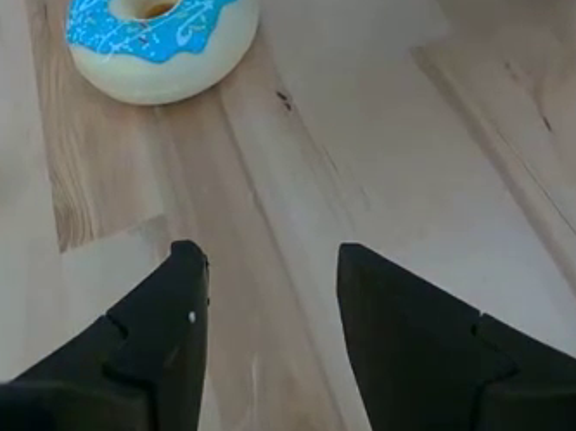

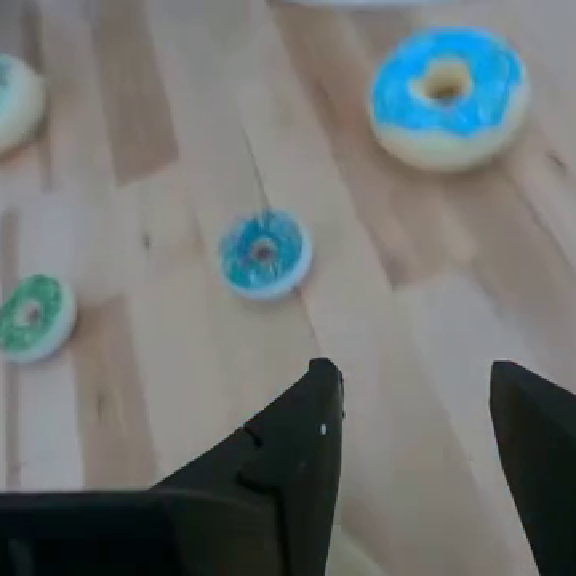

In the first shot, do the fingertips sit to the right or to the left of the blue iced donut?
right

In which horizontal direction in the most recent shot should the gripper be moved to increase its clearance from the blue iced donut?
left

